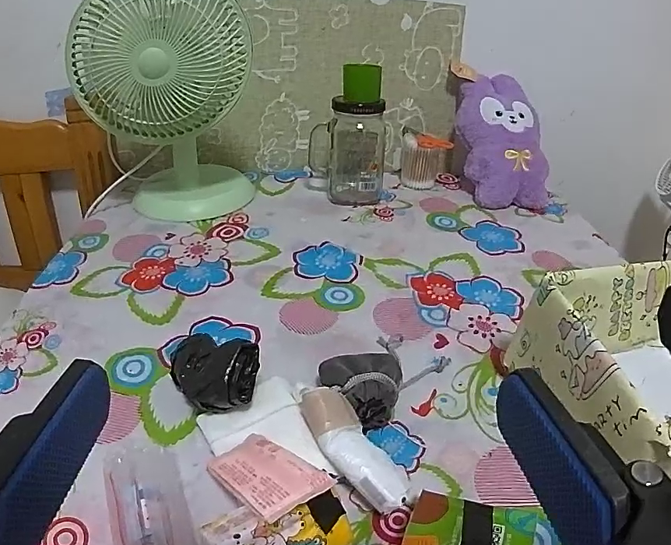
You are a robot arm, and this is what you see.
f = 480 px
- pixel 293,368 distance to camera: 377 mm
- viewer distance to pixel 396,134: 754 mm
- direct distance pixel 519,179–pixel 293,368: 452 mm
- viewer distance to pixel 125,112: 480 mm
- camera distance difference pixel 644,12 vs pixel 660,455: 464 mm
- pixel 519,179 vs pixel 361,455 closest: pixel 361,455
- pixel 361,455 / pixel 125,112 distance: 434 mm
